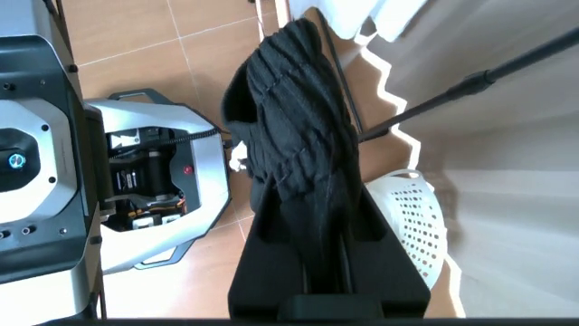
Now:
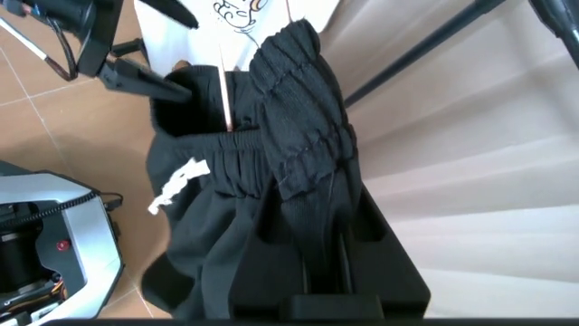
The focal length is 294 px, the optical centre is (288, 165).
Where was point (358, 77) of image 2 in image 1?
[529, 37]
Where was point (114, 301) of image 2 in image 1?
[220, 226]
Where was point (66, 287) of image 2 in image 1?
[186, 204]
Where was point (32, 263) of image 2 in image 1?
[166, 179]
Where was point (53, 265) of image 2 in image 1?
[180, 184]
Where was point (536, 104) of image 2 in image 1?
out of view
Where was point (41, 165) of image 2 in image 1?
[181, 98]
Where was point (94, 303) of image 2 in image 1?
[204, 224]
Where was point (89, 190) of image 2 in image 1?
[212, 127]
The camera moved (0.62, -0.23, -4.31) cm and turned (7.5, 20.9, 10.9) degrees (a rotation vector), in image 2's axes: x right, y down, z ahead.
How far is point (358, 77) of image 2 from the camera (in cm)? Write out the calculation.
Match in image 1: (529, 37)
Lens distortion: small
Corrected for the turn = (529, 37) rotated by (-7.5, -20.9, -10.9) degrees = (362, 73)
Disparity in x = 362 - 358 = 4 px, too small to triangulate
Depth ≈ 88.0 cm
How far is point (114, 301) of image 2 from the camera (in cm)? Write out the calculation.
Match in image 1: (220, 226)
Lens distortion: small
Corrected for the turn = (220, 226) rotated by (-7.5, -20.9, -10.9) degrees = (106, 308)
Disparity in x = 106 - 114 = -8 px, too small to triangulate
Depth ≈ 105.1 cm
